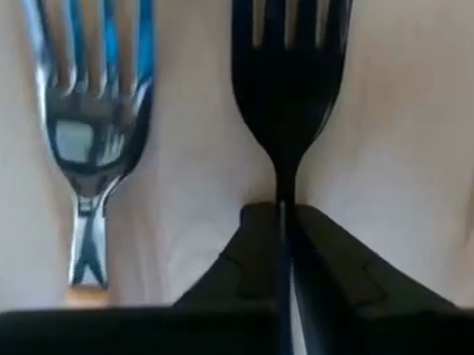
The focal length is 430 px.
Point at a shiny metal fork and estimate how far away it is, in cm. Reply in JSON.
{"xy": [95, 116], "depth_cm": 8.4}
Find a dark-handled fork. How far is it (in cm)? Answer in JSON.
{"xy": [285, 73], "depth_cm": 8.6}
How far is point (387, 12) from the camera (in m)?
0.080
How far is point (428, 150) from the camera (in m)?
0.092
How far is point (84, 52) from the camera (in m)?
0.081
